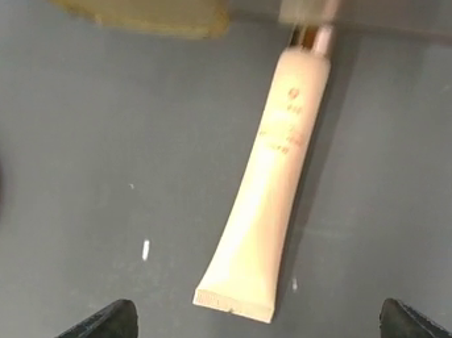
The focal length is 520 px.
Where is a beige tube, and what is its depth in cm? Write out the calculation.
Location: (237, 286)
Opposite edges: (232, 312), (303, 27)
Size in the image = √((303 − 232)² + (312 − 27)²) = 294 px
True size ≈ 10.8 cm
Depth = focal length × true size / size in the image = 520 × 10.8 / 294 = 19.1 cm
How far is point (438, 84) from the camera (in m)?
0.187
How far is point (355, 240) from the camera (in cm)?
19.1
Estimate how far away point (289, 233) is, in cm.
19.6
